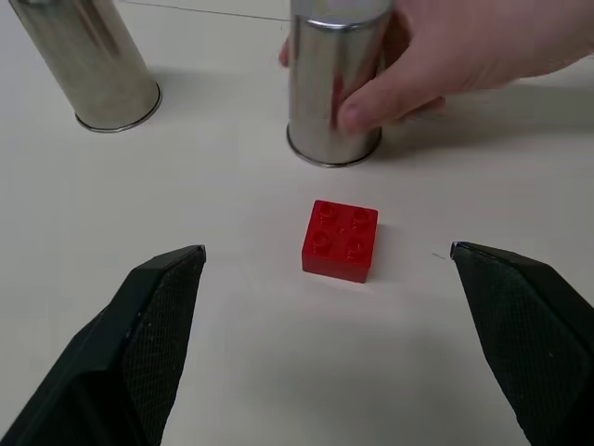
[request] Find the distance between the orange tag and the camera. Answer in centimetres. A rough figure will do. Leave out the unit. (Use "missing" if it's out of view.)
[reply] missing
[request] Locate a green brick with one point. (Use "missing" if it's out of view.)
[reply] missing
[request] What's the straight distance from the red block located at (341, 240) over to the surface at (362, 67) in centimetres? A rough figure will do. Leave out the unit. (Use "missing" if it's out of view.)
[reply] 8
